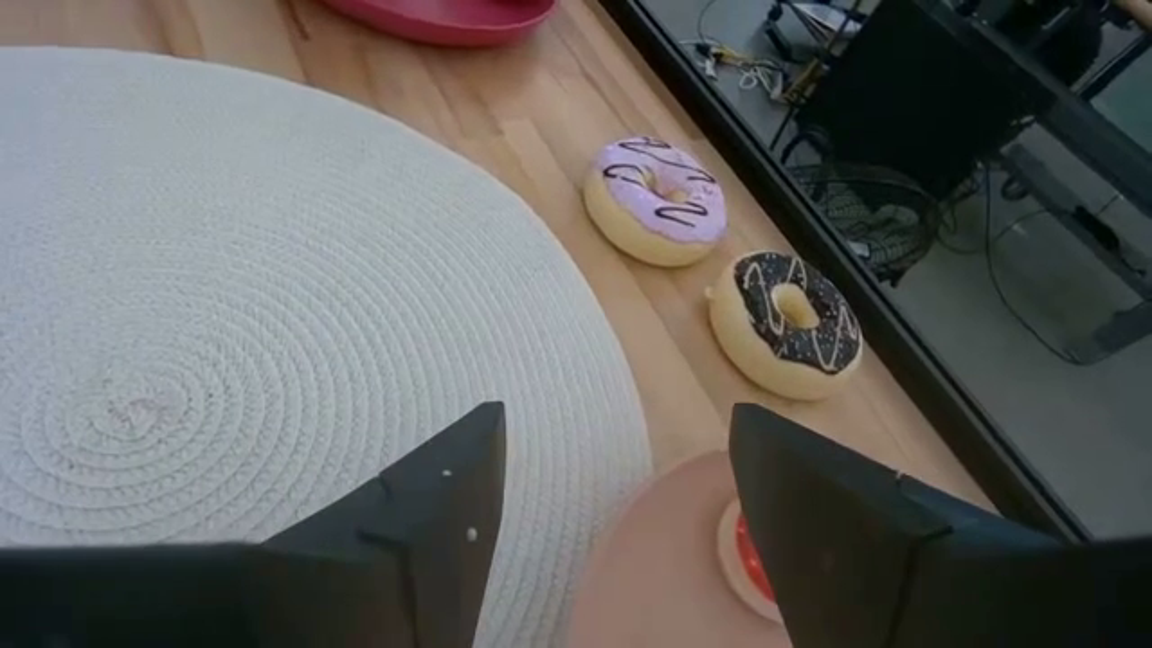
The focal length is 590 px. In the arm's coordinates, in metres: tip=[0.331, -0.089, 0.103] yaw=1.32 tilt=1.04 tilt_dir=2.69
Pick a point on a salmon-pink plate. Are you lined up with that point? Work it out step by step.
Salmon-pink plate: at (657, 600)
Where the gripper would land, going straight down: (492, 581)
Error right in the image ≈ 0.061 m
Error up in the image ≈ -0.001 m
Image right, in the arm's axes = (cos(yaw), sin(yaw)) = (cos(1.32), sin(1.32)) = (0.248, 0.969)
Image up, in the arm's axes = (-sin(yaw), cos(yaw)) = (-0.969, 0.248)
Move = error right · image right + error up · image up = 0.061 · (0.248, 0.969) + (-0.001) · (-0.969, 0.248) = (0.016, 0.059) m
Target = tip + move = (0.331, -0.089) + (0.016, 0.059) = (0.347, -0.030) m
Length of the move = √(0.016² + 0.059²) = 0.061 m
Lined up (within 0.02 m)? 0.061 ≥ 0.02, so no
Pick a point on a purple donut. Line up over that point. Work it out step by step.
Purple donut: at (650, 171)
Where the gripper would land, going straight down: (492, 581)
Error right in the image ≈ 0.063 m
Error up in the image ≈ 0.210 m
Image right, in the arm's axes = (cos(yaw), sin(yaw)) = (cos(1.32), sin(1.32)) = (0.248, 0.969)
Image up, in the arm's axes = (-sin(yaw), cos(yaw)) = (-0.969, 0.248)
Move = error right · image right + error up · image up = 0.063 · (0.248, 0.969) + 0.210 · (-0.969, 0.248) = (-0.188, 0.113) m
Target = tip + move = (0.331, -0.089) + (-0.188, 0.113) = (0.143, 0.024) m
Length of the move = √((-0.188)² + 0.113²) = 0.219 m
Lined up before moving (within 0.02 m)? 0.219 ≥ 0.02, so no
